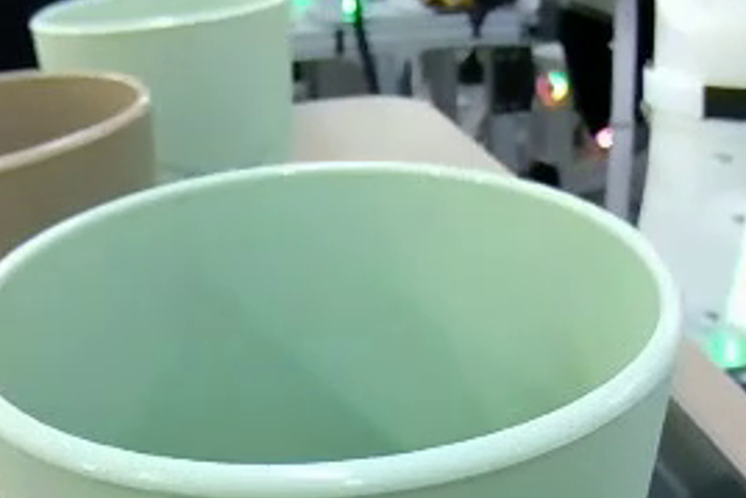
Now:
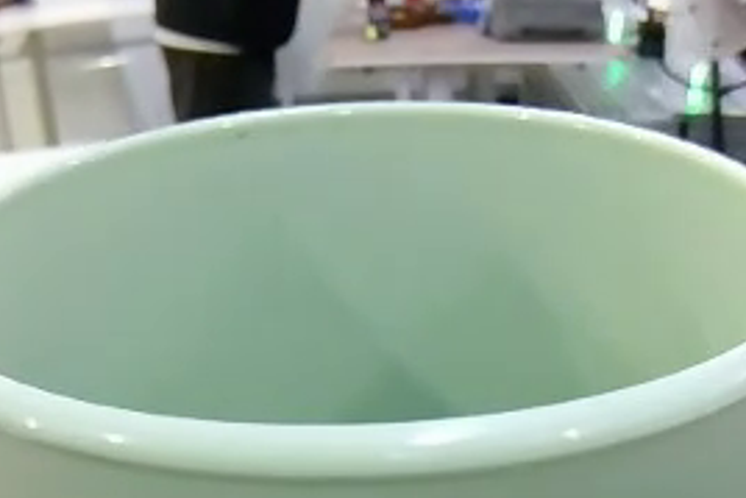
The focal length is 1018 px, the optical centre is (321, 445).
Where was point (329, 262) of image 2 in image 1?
moved
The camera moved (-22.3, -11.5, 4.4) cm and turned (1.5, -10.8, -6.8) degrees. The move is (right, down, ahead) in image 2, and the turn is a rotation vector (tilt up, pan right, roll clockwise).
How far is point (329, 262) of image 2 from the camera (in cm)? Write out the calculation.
Match in image 1: it moved, so can't triangulate
Depth ≈ 12.0 cm
